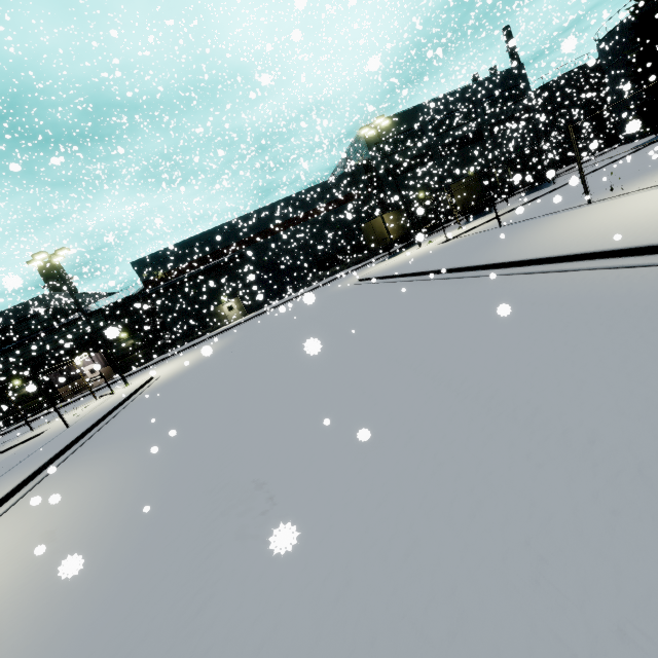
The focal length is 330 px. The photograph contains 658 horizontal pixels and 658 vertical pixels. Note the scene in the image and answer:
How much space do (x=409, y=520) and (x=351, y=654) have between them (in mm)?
1068

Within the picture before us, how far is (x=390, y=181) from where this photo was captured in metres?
42.4

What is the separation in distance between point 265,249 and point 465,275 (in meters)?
32.9

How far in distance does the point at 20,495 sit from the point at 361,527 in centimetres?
1100

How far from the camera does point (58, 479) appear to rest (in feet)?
30.2

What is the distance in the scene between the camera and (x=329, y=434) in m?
5.05

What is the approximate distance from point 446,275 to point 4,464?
19724 millimetres

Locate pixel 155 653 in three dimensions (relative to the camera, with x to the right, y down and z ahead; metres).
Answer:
(-1.49, 2.78, 2.82)

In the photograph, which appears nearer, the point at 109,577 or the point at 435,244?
the point at 109,577

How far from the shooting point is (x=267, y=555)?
130 inches

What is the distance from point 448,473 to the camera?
3299mm

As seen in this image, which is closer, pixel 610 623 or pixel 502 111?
pixel 610 623

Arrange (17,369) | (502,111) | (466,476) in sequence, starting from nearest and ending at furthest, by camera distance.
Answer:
(466,476) < (17,369) < (502,111)

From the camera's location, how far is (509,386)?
425cm

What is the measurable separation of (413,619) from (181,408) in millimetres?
10163

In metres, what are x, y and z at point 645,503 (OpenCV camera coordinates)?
(2.20, 1.21, 2.29)

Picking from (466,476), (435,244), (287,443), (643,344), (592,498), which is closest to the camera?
(592,498)

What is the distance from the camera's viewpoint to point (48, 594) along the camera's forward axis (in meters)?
4.29

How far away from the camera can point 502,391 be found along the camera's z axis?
4.20 m

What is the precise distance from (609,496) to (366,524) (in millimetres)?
1956

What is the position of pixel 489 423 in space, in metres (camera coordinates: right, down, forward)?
(1.83, 1.07, 3.74)

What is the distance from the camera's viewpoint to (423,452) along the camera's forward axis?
376 centimetres
